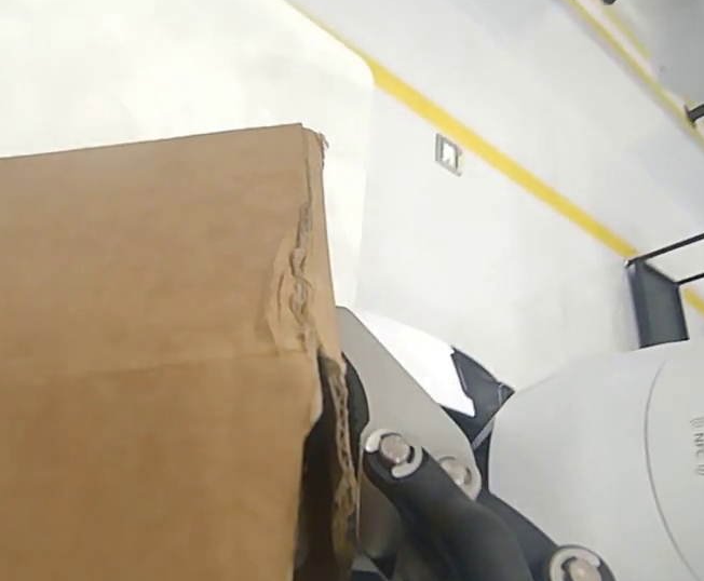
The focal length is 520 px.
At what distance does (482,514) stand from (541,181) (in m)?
2.173

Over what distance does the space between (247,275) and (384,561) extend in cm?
5.2

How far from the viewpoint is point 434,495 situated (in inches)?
3.05

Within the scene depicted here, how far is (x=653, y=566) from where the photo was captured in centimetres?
35.8

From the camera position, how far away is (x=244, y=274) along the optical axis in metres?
0.075

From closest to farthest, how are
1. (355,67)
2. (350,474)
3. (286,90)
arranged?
1. (350,474)
2. (286,90)
3. (355,67)

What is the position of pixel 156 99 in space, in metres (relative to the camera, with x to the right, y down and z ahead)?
(-0.168, -0.164, 0.442)

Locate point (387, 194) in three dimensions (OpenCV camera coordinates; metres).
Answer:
(0.100, -0.273, 1.505)

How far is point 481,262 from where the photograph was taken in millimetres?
1679

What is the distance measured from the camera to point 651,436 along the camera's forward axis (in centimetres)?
36.5

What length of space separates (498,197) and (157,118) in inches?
62.27

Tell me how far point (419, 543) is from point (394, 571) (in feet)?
0.033

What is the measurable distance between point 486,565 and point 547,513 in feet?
1.394

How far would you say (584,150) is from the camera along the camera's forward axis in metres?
2.395

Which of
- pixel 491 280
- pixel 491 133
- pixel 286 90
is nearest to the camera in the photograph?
pixel 286 90

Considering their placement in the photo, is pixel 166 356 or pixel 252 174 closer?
pixel 166 356

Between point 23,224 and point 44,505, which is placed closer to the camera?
point 44,505

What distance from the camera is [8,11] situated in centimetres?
38.2

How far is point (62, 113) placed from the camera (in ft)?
1.263

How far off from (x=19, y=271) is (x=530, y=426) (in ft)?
1.574

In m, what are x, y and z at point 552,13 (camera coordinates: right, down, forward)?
(1.019, -1.409, 2.685)

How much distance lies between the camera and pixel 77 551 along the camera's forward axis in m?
0.051

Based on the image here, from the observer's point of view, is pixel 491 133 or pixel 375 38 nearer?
pixel 375 38
